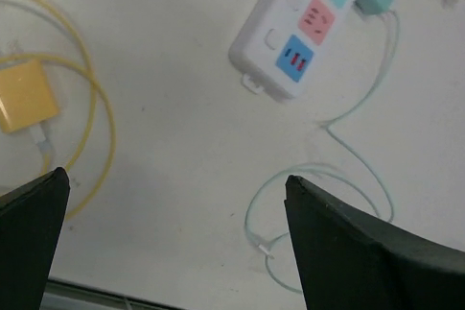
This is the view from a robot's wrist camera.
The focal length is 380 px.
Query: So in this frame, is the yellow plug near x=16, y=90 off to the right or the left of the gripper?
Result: left
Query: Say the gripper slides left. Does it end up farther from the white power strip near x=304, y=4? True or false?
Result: true
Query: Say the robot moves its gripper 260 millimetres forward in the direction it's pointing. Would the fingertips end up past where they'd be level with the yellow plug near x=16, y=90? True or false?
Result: true
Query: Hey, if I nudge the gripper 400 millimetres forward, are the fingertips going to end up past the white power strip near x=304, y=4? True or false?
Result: true
